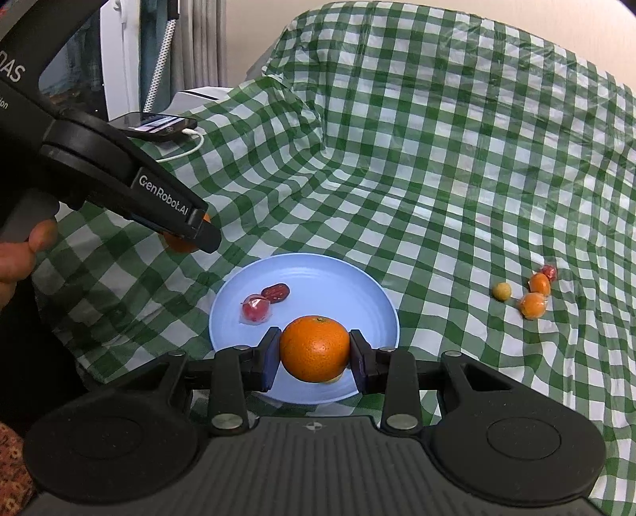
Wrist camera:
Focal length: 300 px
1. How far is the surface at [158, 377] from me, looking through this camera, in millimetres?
78
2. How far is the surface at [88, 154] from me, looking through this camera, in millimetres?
73
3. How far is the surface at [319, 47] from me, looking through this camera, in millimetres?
549
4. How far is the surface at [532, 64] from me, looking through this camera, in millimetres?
388
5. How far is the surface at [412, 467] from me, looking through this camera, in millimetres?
42
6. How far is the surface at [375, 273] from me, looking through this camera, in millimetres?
396
